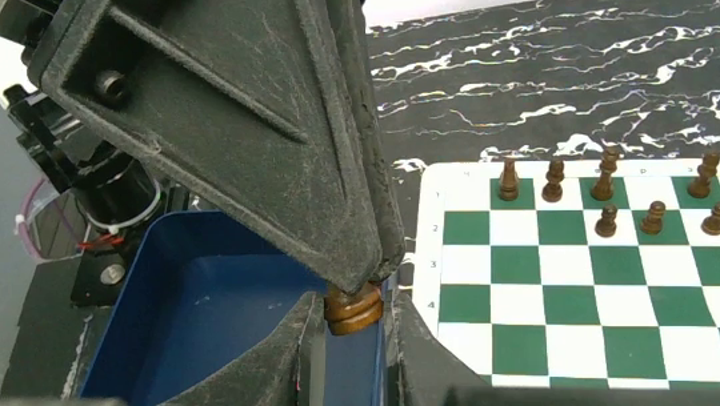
Looking at this photo, what's the depth of point x=51, y=345? Use inches.
Around 17.6 inches.
how far is it the green-and-white board at x=686, y=310 to point x=284, y=382
Use inches.
Around 15.0 inches.
Roughly how far is point x=175, y=357 from point x=302, y=75 in the actual scene? Use inches.
Around 13.6 inches.
How far into the scene is the green-and-white board at x=686, y=310, counting from the camera? Use inches.
Around 15.0 inches.
If you measured straight from point x=482, y=321 to point x=51, y=345 with a ruler, what would you get? Use inches.
Around 12.9 inches.
What is the distance between point x=239, y=91 and point x=679, y=27, measured point to point? Use inches.
Around 24.8 inches.
If I'm looking through this camera, how far away is point x=679, y=27? Use inches.
Around 24.1 inches.
